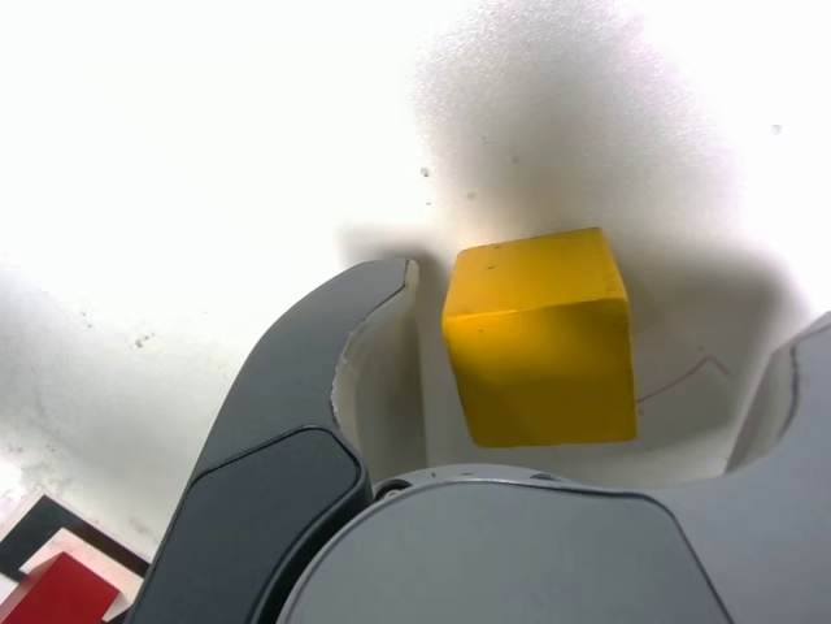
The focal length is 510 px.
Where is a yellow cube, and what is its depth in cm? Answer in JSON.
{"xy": [535, 319], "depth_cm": 11.3}
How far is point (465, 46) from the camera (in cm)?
12.2
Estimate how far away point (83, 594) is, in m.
0.277
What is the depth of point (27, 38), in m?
0.140
